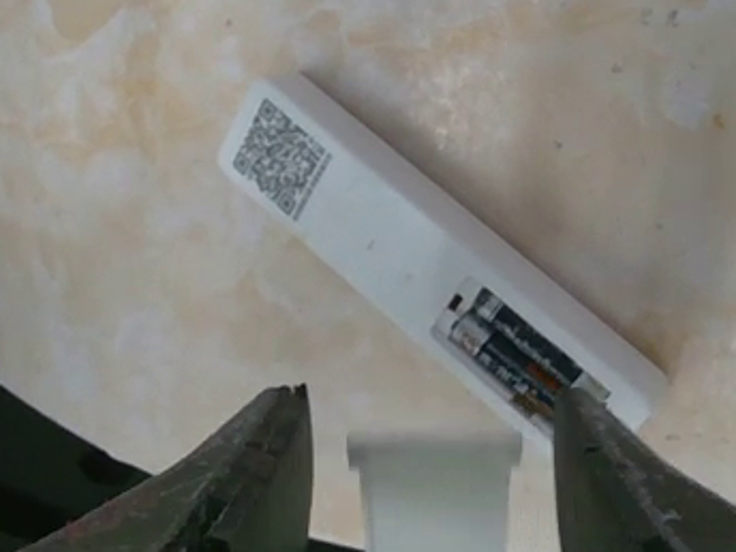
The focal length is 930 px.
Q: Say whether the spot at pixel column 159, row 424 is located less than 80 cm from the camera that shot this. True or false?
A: True.
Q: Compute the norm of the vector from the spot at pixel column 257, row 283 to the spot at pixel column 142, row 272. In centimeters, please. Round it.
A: 5
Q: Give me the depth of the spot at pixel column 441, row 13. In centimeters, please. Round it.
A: 26
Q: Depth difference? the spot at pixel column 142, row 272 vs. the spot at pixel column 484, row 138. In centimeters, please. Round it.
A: 9
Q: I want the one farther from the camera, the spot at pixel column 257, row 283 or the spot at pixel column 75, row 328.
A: spot at pixel column 75, row 328
